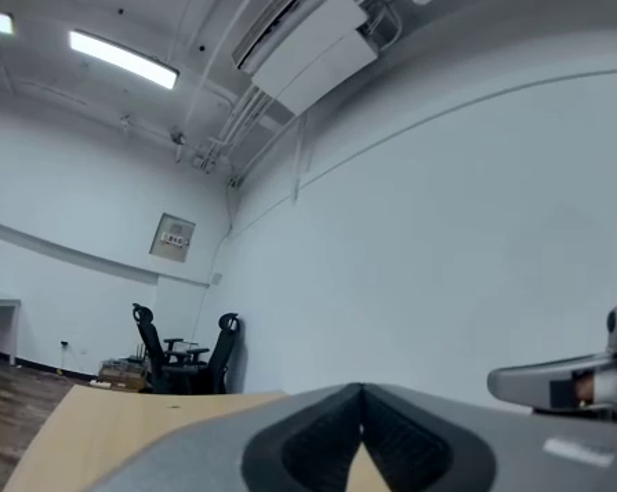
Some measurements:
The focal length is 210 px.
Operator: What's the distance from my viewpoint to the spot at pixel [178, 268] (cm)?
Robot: 236.0 centimeters.
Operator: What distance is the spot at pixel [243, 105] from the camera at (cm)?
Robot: 186.5 centimeters.
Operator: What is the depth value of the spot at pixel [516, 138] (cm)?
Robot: 48.7 centimeters.
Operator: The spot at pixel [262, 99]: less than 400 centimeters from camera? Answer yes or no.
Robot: Yes.
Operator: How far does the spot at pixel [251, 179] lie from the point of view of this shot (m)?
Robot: 2.729 meters.
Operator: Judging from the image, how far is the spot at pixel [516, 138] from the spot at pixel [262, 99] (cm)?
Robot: 196.6 centimeters.
